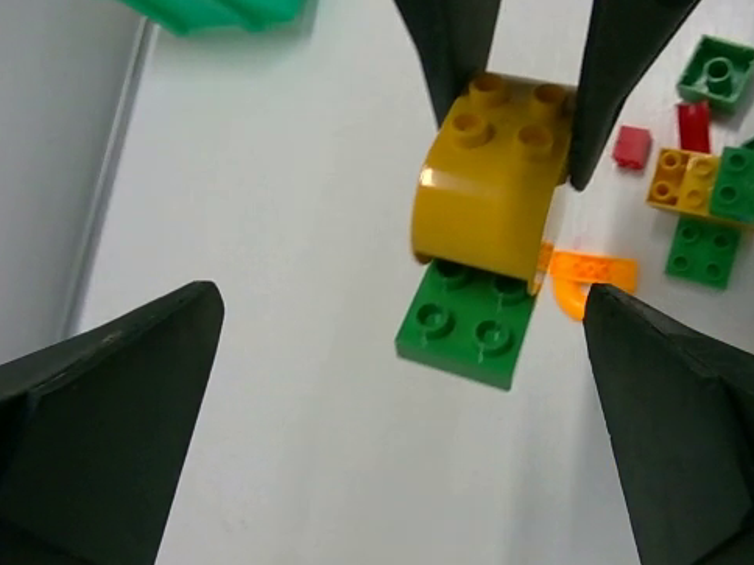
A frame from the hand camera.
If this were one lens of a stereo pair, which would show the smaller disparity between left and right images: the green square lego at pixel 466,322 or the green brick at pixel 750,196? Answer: the green brick
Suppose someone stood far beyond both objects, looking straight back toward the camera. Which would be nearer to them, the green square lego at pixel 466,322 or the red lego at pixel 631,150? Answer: the red lego
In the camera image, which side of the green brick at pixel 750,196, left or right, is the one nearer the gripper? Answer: left
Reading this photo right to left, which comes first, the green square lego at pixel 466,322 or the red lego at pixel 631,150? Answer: the red lego
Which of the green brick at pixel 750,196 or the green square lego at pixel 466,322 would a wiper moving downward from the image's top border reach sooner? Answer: the green brick
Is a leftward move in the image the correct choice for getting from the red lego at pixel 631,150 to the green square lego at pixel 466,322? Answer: yes
